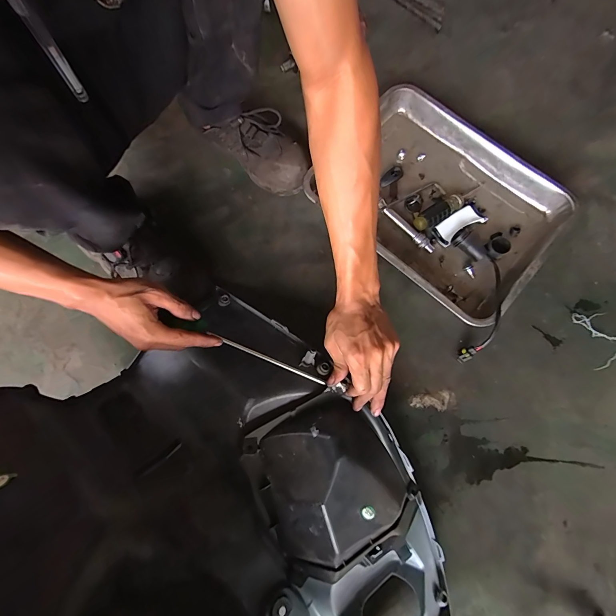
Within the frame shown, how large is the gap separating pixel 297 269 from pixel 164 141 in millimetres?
370

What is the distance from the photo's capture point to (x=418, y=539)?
1.424ft

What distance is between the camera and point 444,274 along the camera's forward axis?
536 mm

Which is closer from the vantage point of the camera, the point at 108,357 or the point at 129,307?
the point at 129,307

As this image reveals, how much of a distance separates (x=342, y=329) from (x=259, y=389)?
0.147 metres

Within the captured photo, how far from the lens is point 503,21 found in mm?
673

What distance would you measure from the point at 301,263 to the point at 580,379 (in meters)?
0.489

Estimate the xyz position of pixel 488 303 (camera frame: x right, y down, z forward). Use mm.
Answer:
(306, -7, 533)

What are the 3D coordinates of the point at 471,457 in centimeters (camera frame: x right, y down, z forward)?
(24.8, 22.7, 47.7)

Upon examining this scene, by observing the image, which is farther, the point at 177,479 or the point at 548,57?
the point at 548,57

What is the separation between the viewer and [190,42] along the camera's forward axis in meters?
0.387

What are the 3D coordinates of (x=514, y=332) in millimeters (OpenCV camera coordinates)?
(344, 41, 522)

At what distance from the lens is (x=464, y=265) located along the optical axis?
0.541 m

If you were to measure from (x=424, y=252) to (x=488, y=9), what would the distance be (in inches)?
23.85

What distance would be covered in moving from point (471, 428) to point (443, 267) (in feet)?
0.872

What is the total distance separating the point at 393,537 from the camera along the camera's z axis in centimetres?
39.8

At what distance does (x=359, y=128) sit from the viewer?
308 millimetres

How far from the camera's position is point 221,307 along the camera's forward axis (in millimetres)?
517

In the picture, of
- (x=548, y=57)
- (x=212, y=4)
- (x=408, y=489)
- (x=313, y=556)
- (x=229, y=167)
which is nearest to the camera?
(x=212, y=4)

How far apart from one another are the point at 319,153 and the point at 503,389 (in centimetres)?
45.0

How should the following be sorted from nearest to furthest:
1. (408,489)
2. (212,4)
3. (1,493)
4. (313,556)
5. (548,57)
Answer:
(1,493), (212,4), (313,556), (408,489), (548,57)

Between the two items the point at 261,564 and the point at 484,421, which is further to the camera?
the point at 484,421

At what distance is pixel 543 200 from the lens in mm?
543
